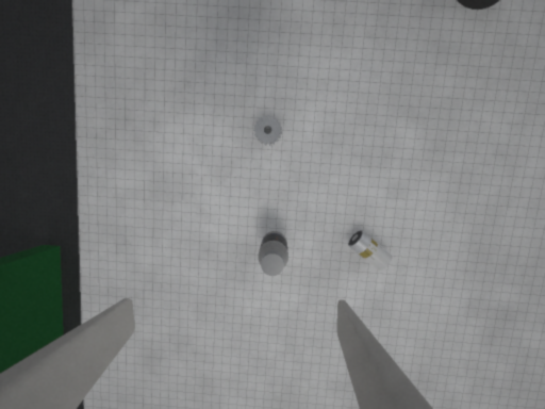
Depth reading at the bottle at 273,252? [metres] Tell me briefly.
Looks like 0.331 m.
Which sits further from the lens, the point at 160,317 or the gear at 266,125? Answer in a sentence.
My answer is the point at 160,317.
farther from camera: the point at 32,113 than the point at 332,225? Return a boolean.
True
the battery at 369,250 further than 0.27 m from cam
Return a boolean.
True
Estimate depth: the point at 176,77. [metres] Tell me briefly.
Looks like 0.400 m.
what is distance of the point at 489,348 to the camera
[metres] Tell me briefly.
About 0.439 m from the camera.
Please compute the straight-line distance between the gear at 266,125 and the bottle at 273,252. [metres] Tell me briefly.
0.191 m
